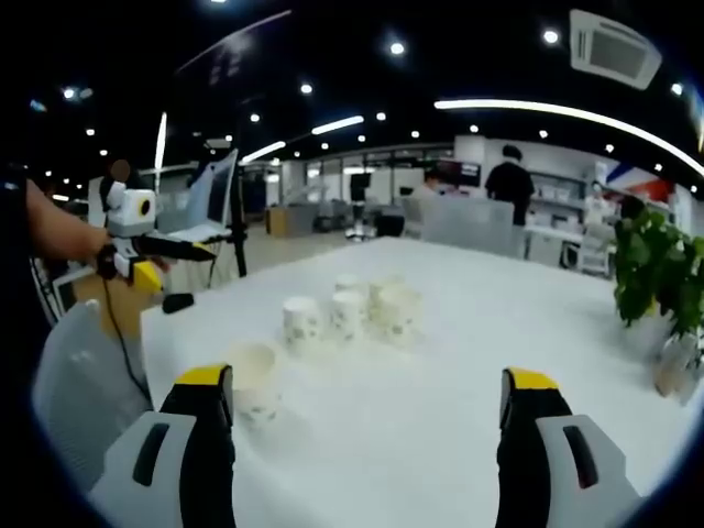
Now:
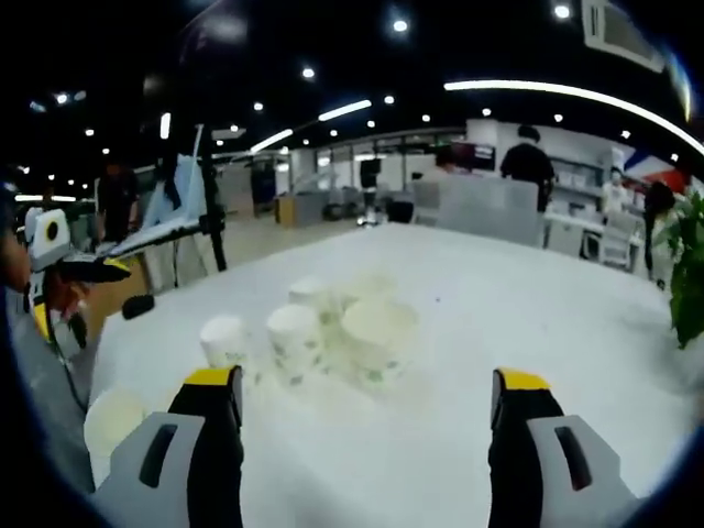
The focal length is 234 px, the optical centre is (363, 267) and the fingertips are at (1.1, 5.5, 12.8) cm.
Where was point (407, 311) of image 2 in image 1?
[407, 311]
